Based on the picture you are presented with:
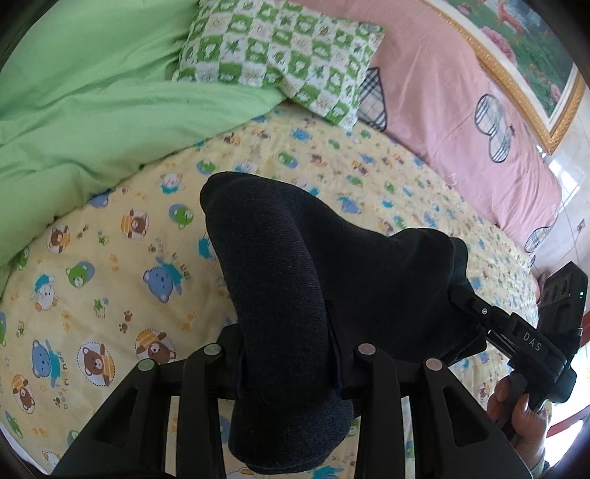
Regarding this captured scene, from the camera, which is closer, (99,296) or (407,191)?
(99,296)

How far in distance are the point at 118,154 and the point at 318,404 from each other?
0.27m

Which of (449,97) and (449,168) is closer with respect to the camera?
(449,97)

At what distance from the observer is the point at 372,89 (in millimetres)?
411

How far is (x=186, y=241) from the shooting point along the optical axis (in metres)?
0.20

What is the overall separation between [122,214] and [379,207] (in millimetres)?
351

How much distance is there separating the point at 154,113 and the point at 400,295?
1.055ft

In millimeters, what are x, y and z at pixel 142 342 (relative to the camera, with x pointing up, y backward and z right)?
(-72, -135, -112)

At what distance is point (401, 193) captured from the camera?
399mm

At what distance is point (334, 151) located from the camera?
377 mm

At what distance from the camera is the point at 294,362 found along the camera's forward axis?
2.91 inches

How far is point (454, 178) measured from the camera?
50.9 cm

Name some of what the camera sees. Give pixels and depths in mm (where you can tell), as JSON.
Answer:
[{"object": "green quilt", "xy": [92, 92]}, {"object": "yellow bear-print bedsheet", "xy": [110, 258], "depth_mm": 157}, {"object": "green-and-white checked pillow", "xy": [287, 55], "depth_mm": 283}]

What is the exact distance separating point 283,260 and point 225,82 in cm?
37.0

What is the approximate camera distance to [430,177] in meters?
0.49

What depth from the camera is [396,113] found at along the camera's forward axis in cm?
43.1

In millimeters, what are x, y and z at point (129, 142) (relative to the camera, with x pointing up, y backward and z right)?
(115, -184, -177)

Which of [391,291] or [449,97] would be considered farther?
[449,97]
